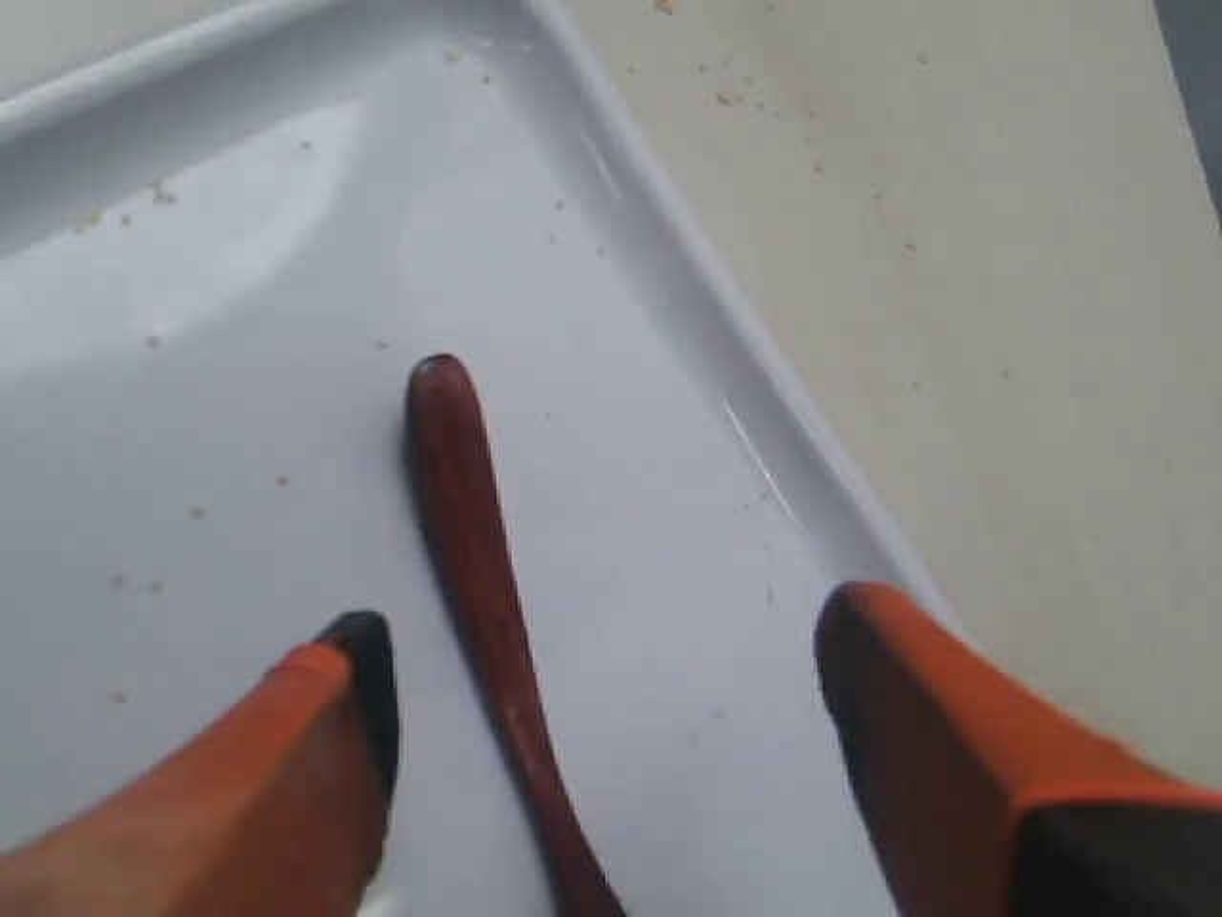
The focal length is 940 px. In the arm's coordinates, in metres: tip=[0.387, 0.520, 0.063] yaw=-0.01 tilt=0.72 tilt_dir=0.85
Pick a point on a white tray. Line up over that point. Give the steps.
White tray: at (230, 287)
Where the gripper would land: (421, 645)
Gap right in the image: about -0.040 m
Gap up in the image: about 0.065 m
Image right, in the arm's axes = (cos(yaw), sin(yaw)) = (cos(-0.01), sin(-0.01)) = (1.000, -0.010)
Image up, in the arm's axes = (-sin(yaw), cos(yaw)) = (0.010, 1.000)
Move = gap right * image right + gap up * image up = -0.040 * (1.000, -0.010) + 0.065 * (0.010, 1.000) = (-0.039, 0.065) m
Goal = tip + move = (0.387, 0.520) + (-0.039, 0.065) = (0.348, 0.585) m
Distance to move = sqrt((-0.039)^2 + 0.065^2) = 0.076 m
Lined up before moving (within 0.02 m)? 0.076 >= 0.02, so no
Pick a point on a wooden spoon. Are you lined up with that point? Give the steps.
Wooden spoon: at (470, 516)
Where the gripper would land: (421, 645)
Gap right in the image: about 0.006 m
Gap up in the image: about 0.024 m
Image right, in the arm's axes = (cos(yaw), sin(yaw)) = (cos(-0.01), sin(-0.01)) = (1.000, -0.010)
Image up, in the arm's axes = (-sin(yaw), cos(yaw)) = (0.010, 1.000)
Move = gap right * image right + gap up * image up = 0.006 * (1.000, -0.010) + 0.024 * (0.010, 1.000) = (0.006, 0.024) m
Goal = tip + move = (0.387, 0.520) + (0.006, 0.024) = (0.393, 0.544) m
Distance to move = sqrt(0.006^2 + 0.024^2) = 0.025 m
Lined up (within 0.02 m)? 0.025 >= 0.02, so no
